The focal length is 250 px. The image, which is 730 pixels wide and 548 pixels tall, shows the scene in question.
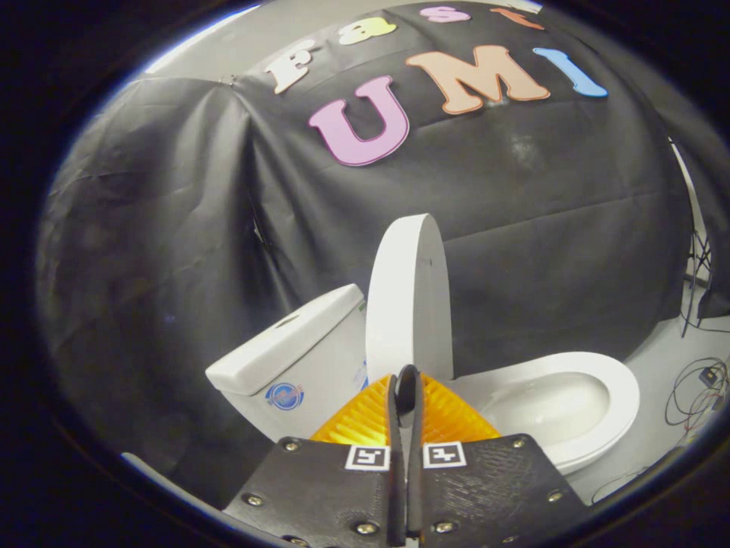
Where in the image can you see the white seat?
(617, 380)

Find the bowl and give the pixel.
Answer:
[556, 403]

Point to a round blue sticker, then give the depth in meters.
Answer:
(285,396), 0.259 meters

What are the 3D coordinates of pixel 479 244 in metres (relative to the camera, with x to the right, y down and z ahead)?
(0.316, -0.097, 0.641)

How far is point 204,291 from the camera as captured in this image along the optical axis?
1.699 feet

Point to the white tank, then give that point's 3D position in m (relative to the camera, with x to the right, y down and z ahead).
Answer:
[316, 373], at (-0.072, 0.156, 0.320)

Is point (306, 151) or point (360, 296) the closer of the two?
point (360, 296)

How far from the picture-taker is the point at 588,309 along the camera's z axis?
0.533 m

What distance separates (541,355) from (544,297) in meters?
0.244

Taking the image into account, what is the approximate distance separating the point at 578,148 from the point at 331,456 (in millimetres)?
850

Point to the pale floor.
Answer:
(662,357)

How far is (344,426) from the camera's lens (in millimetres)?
86

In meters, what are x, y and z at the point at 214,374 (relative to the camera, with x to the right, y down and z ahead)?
(-0.190, 0.133, 0.241)

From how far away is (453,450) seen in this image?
5.9cm

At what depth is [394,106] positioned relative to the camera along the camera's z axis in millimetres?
595

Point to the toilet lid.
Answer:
[407,297]

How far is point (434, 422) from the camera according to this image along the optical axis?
0.277 ft

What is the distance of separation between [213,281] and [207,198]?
0.279 m

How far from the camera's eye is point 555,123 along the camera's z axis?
1.385 feet

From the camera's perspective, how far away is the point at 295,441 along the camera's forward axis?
68 mm

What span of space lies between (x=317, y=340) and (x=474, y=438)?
0.302m

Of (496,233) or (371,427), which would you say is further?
(496,233)

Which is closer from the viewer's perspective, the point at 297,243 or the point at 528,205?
the point at 528,205
